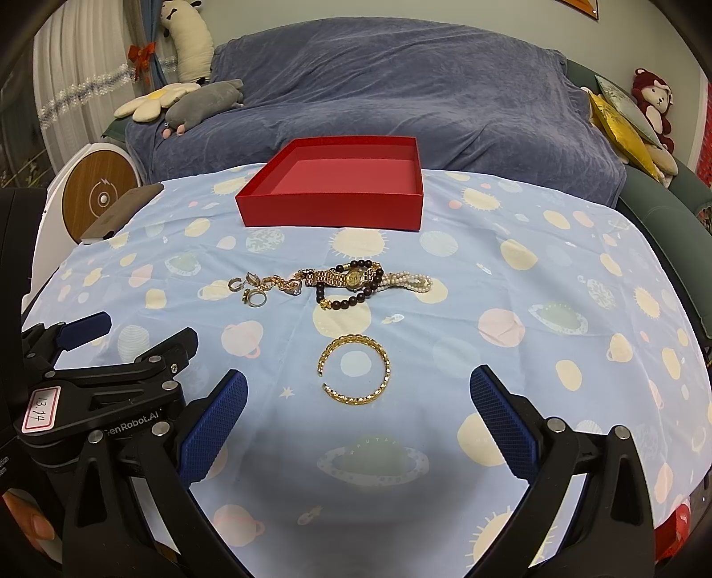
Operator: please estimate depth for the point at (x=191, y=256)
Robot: Depth: 12.4 in.
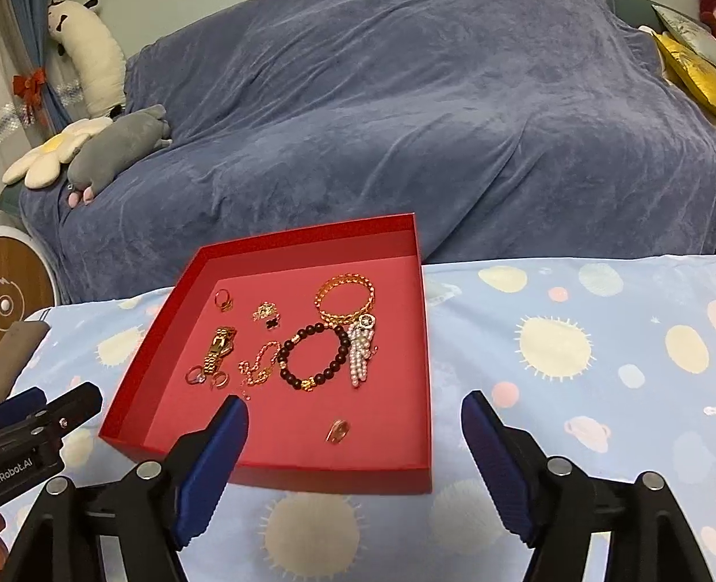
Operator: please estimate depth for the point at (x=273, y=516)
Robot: Depth: 7.4 in.
